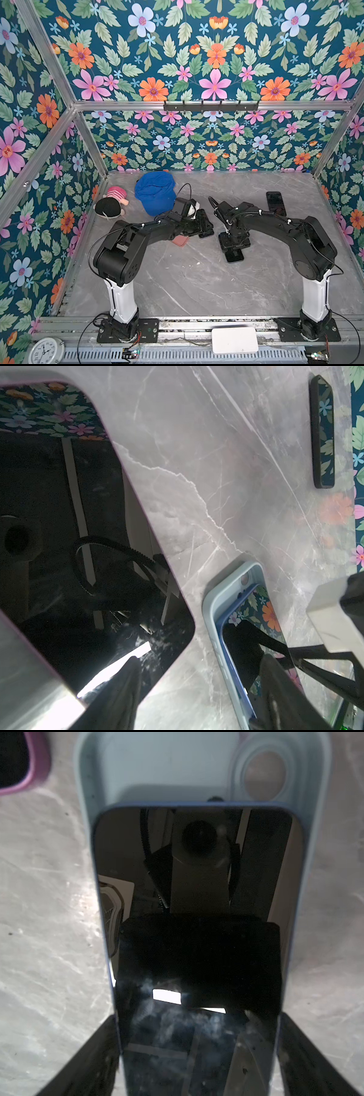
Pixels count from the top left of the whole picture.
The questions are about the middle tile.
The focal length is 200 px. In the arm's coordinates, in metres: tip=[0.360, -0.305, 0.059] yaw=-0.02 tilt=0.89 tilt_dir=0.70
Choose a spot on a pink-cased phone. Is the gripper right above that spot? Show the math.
Pink-cased phone: pixel (17, 507)
Spot straight below the gripper: (157, 644)
Gap right in the picture ≈ -0.065 m
Gap up in the picture ≈ 0.065 m
Picture right, in the arm's axes = (cos(yaw), sin(yaw)) = (cos(-0.02), sin(-0.02)) = (1.000, -0.020)
Picture up, in the arm's axes = (-sin(yaw), cos(yaw)) = (0.020, 1.000)
Move = gap right × picture right + gap up × picture up = -0.065 × (1.000, -0.020) + 0.065 × (0.020, 1.000) = (-0.064, 0.066) m
Target = tip + move = (0.360, -0.305) + (-0.064, 0.066) = (0.296, -0.239) m
Distance to move = √((-0.064)² + 0.066²) = 0.092 m
Lined up (within 0.02 m)? 0.092 ≥ 0.02, so no
